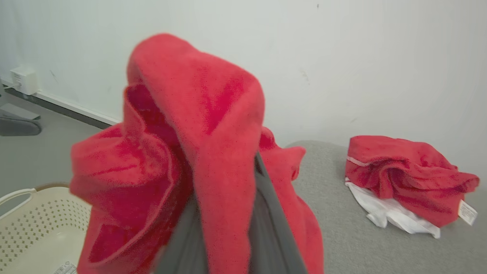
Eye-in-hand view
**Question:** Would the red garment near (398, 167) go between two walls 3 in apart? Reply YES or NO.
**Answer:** NO.

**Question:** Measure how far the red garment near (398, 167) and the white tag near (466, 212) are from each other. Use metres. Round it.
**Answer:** I'd say 0.12 m.

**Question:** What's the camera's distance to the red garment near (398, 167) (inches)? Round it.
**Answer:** It's roughly 12 in from the lens.

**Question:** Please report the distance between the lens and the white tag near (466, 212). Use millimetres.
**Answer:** 313 mm.

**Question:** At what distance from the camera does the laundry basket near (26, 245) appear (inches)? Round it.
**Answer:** About 21 in from the camera.

